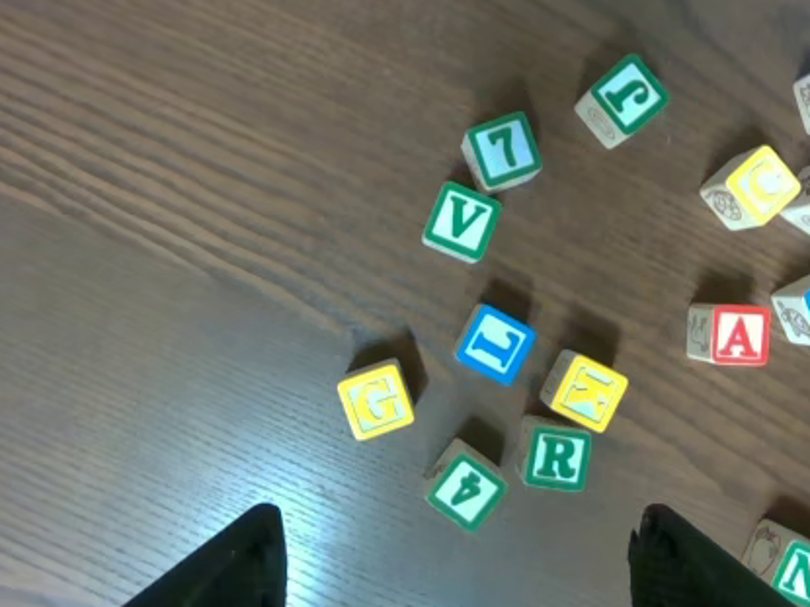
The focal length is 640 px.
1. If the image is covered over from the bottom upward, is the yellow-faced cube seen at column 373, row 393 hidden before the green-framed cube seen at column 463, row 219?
Yes.
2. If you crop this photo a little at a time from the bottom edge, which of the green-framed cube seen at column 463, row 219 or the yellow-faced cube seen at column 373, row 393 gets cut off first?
The yellow-faced cube.
